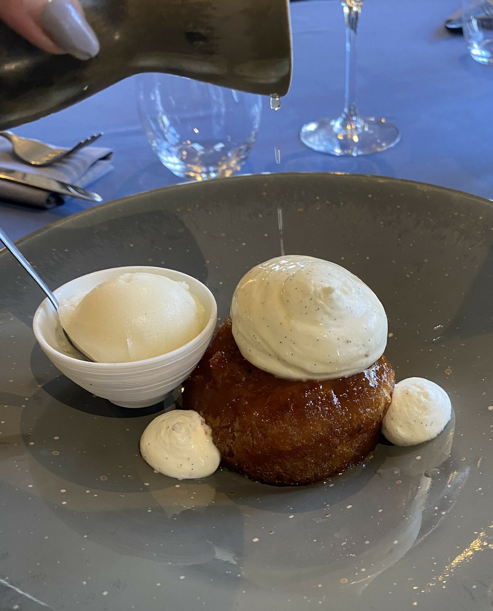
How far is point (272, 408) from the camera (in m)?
0.204
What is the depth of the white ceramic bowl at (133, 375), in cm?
20.5
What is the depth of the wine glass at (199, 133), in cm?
34.2
